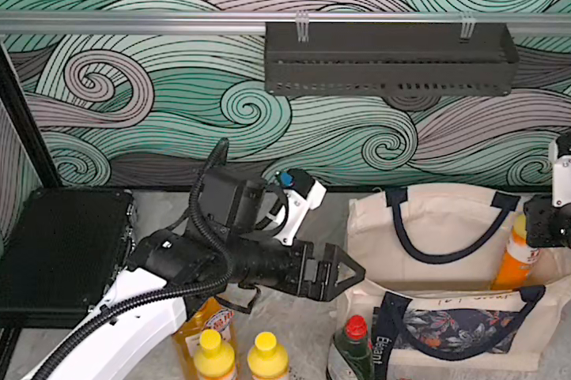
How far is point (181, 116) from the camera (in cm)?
114.8
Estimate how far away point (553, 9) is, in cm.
97.1
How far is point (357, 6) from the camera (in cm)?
96.4
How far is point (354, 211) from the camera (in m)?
0.88
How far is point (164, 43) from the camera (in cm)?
102.8
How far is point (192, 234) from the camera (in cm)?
60.0
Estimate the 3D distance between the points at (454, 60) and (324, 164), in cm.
36.9
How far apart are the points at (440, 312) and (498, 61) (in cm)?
43.8
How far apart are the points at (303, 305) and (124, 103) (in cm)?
52.5
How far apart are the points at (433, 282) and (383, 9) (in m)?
0.47
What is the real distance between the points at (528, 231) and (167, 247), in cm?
46.5
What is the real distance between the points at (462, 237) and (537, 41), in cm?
38.4
